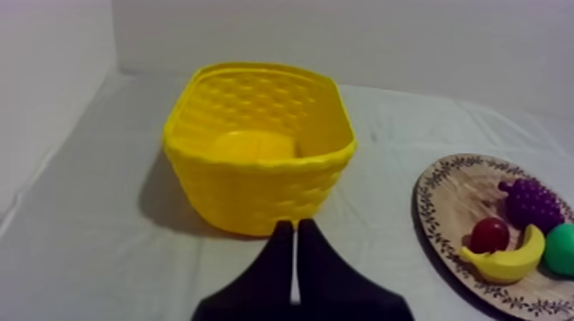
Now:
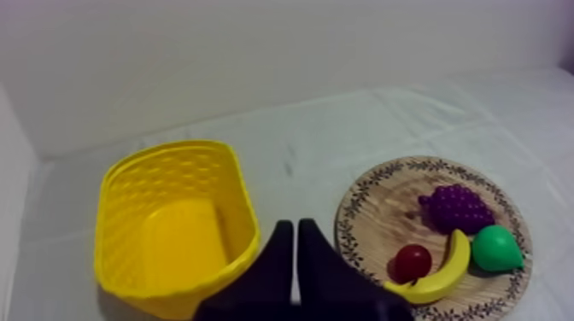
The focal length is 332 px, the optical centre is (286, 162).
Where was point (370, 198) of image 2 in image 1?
[450, 177]
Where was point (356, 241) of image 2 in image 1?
[434, 207]
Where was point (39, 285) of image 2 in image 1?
[79, 167]
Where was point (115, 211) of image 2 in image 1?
[196, 107]
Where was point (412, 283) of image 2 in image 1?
[489, 253]
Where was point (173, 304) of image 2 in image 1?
[241, 185]
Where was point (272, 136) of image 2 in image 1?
[362, 108]
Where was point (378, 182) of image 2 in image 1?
[459, 167]
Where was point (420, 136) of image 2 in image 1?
[500, 146]
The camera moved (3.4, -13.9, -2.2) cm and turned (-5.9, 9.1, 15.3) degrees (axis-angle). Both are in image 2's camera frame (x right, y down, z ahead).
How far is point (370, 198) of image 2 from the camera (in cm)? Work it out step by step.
Same point in image 1: (450, 177)
Lens distortion: too large to triangulate
Depth by eye ~ 51.2 cm
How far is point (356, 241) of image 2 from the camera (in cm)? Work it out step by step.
Same point in image 1: (434, 207)
Lens distortion: too large to triangulate
Depth by eye ~ 45.4 cm
